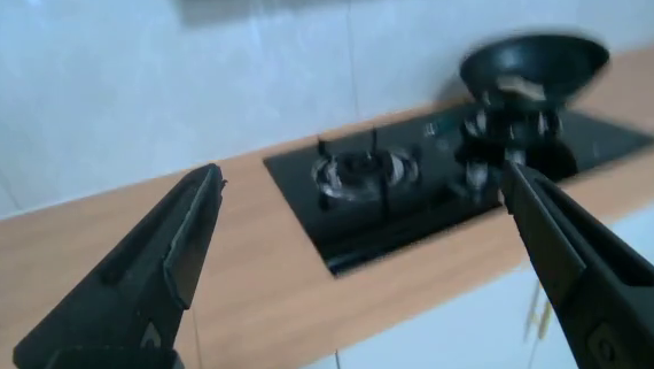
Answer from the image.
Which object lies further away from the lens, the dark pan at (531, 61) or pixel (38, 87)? The dark pan at (531, 61)
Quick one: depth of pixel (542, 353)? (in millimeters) ~719mm
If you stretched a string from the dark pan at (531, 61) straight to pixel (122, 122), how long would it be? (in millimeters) ~887mm
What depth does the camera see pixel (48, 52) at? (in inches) ~25.7in
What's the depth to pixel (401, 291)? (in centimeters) ~49.4cm
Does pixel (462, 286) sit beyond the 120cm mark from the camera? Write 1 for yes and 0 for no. 0
